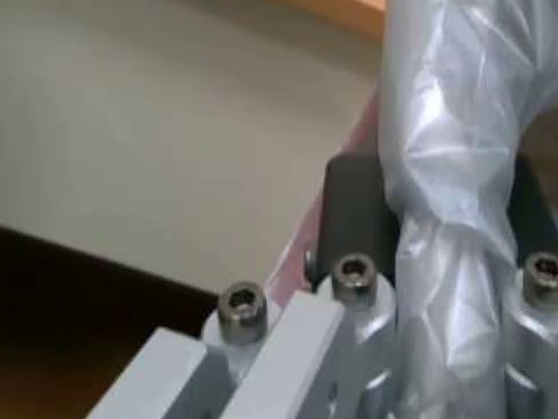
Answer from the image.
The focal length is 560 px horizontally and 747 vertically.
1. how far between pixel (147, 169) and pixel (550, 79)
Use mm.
235 mm
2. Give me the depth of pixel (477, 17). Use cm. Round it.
11 cm
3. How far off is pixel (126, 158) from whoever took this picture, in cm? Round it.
32 cm
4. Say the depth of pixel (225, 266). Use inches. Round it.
13 in
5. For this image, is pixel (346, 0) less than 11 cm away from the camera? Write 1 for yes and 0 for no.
0
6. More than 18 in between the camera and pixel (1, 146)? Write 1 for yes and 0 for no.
0
